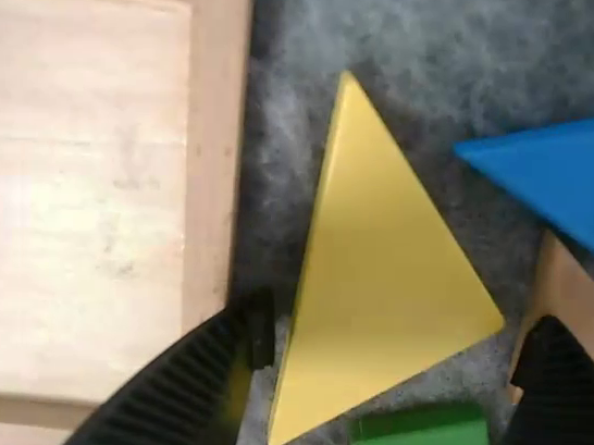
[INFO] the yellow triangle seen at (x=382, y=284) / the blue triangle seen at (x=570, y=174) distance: 4.3cm
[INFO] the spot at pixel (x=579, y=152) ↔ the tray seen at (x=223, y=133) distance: 6.9cm
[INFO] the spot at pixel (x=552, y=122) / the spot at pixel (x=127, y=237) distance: 9.5cm
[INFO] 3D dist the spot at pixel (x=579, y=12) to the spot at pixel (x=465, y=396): 9.5cm
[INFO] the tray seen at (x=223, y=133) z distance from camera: 9.5cm
